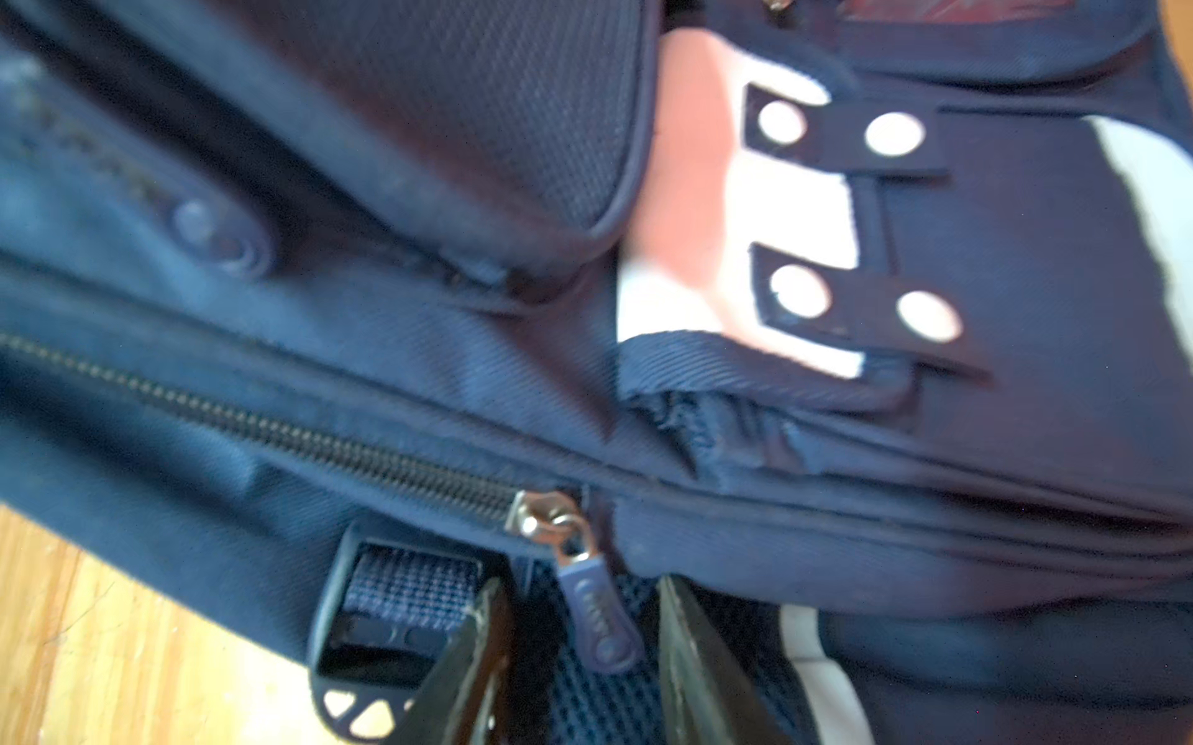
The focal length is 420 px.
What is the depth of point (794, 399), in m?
0.084
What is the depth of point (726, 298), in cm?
9.4
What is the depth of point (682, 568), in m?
0.086
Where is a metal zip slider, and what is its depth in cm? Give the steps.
Pixel: (548, 521)
Endpoints: (528, 491), (628, 669)
Size in the image = sqrt((628 - 528)^2 + (669 - 491)^2) = 204 px
True size ≈ 4.0 cm
Distance from the camera = focal length * true size / size in the image = 420 * 4.0 / 204 = 8.2 cm
